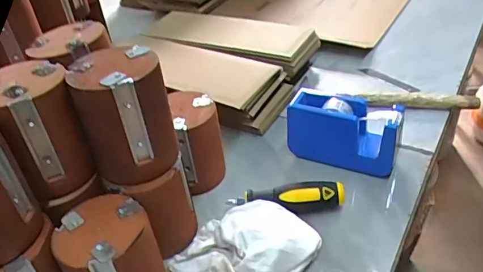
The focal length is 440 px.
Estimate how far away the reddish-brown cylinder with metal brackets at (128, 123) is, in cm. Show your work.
Edge pixels: (107, 48), (141, 183)
Actual size: about 12.7 cm
Size in pixels = sqrt((141 - 107)^2 + (183 - 48)^2) = 139 px
Distance = focal length * actual size / size in pixels = 440 * 12.7 / 139 = 40.2 cm
